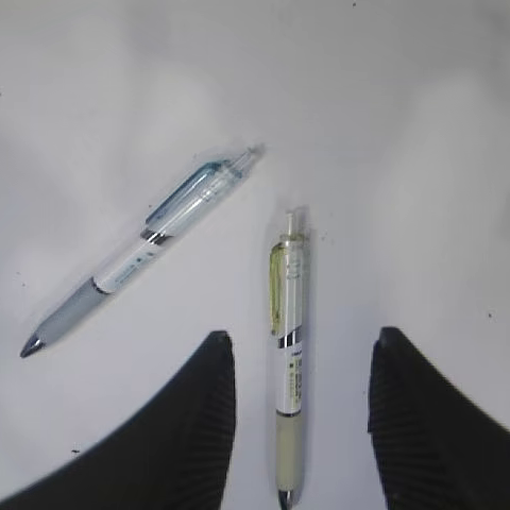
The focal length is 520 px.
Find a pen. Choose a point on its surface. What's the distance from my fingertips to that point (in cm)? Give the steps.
Where the fingertips would meet: pixel (298, 344), depth ≈ 12.1 cm
Pen: pixel (210, 183), depth ≈ 22.8 cm
Ahead = object depth - fingertip depth = 22.8 - 12.1 = 10.7 cm
Right of the fingertips ≈ -3.9 cm
Down from the fingertips ≈ -4.8 cm
Straight-line distance = √(ahead² + right² + down²) = √(10.7² + (-3.9)² + (-4.8)²) = 12.4 cm
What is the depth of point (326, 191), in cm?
23.3
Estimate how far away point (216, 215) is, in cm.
23.9
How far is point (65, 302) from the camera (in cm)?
24.5
